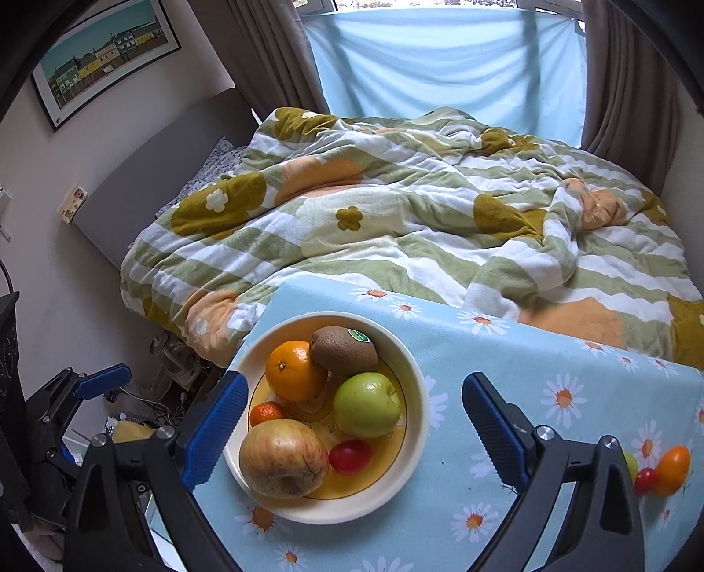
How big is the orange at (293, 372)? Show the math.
True size ≈ 5.5 cm
Edges: (277, 347), (311, 398)
Apparent size = √((311 - 277)² + (398 - 347)²) = 61 px
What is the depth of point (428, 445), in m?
0.208
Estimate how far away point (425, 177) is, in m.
0.669
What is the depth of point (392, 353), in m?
0.236
